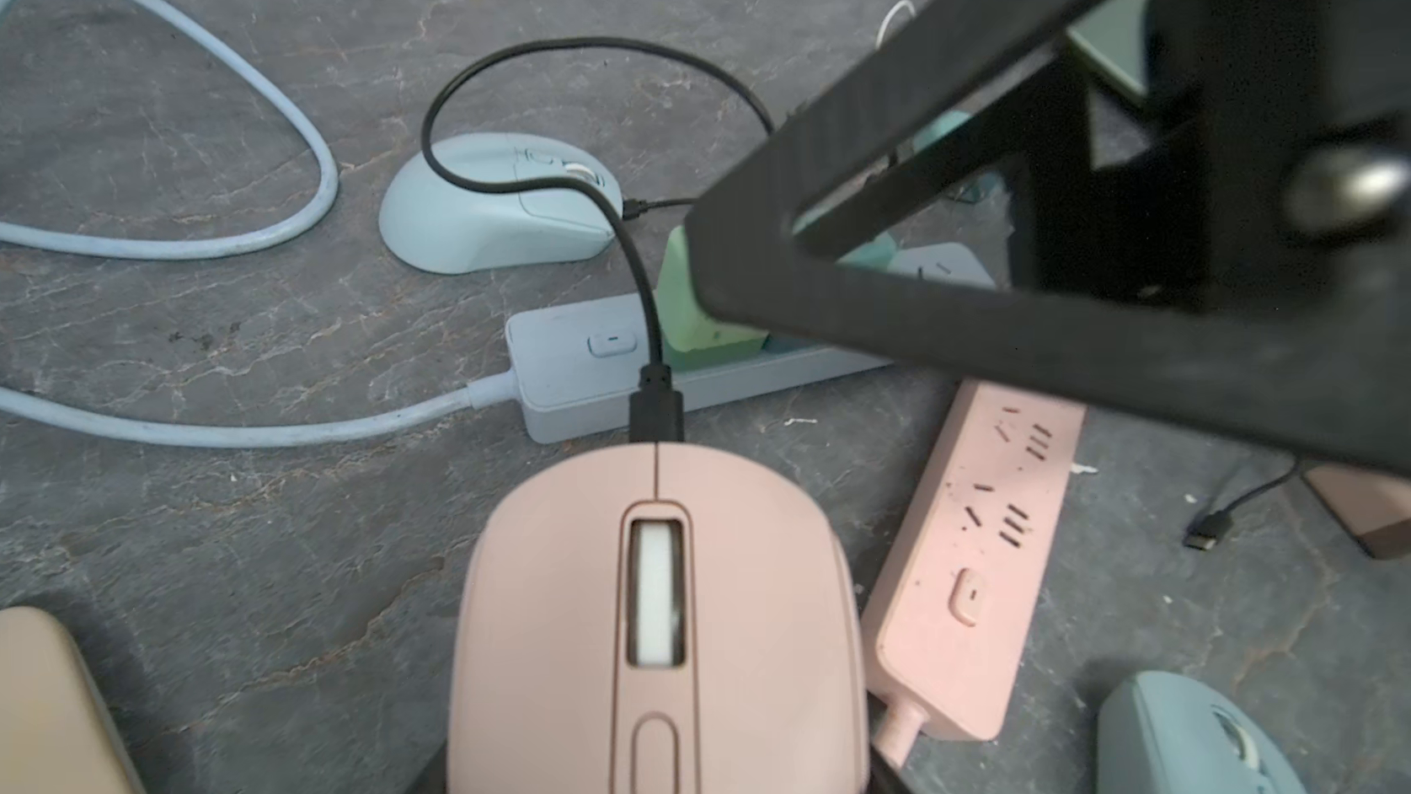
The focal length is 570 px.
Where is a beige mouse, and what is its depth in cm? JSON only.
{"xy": [660, 761], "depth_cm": 6.8}
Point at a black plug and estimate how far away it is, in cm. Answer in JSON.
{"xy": [1210, 526], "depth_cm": 25.4}
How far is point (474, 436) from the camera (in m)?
0.225
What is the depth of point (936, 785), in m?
0.191
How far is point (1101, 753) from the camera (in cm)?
19.9
